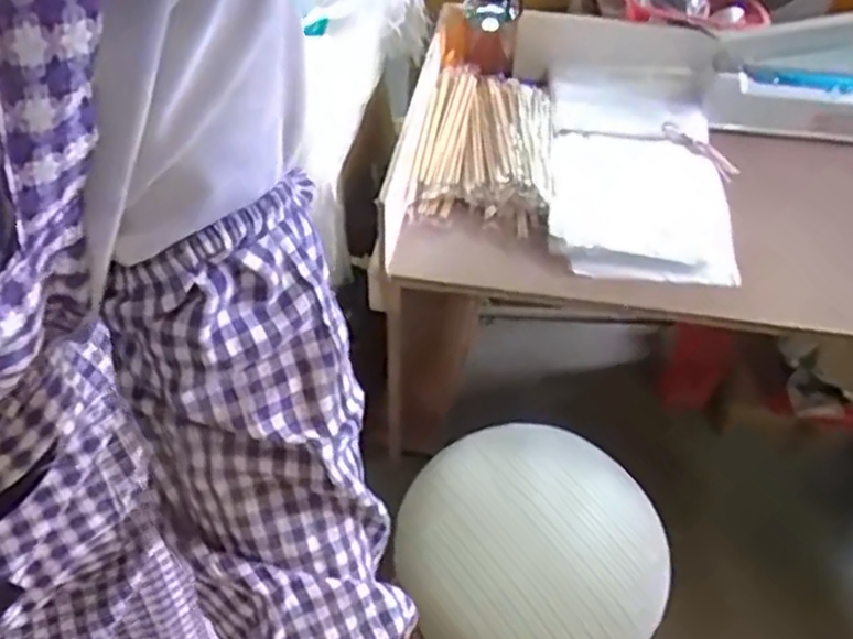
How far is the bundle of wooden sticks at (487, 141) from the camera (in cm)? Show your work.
Opposite edges: (489, 75), (489, 227)
Actual size: about 21.1 cm
Apparent size = 227 - 75 = 152 px
Focal length: about 800 px
Distance = focal length * actual size / apparent size = 800 * 21.1 / 152 = 111.1 cm
